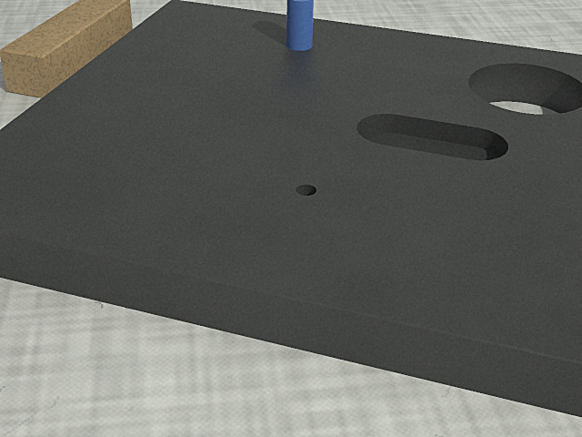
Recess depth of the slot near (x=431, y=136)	8 mm
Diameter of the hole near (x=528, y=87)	48 mm
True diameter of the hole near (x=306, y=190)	7 mm
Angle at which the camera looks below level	34°
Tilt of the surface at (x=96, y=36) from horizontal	90°
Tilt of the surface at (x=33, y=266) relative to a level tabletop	90°
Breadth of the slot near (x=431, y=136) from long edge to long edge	25 mm
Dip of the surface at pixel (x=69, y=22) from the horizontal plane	0°
